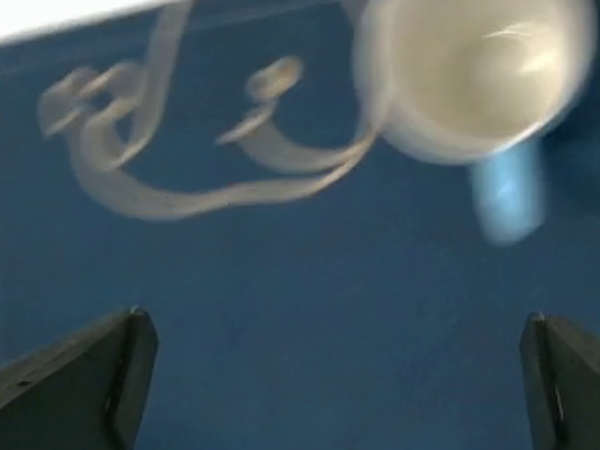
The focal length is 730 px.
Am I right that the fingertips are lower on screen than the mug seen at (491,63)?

Yes.

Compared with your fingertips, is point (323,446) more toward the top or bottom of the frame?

Bottom.

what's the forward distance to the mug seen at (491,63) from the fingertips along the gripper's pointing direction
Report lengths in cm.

22.0 centimeters.

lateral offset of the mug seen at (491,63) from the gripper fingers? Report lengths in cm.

6.9 centimeters right.

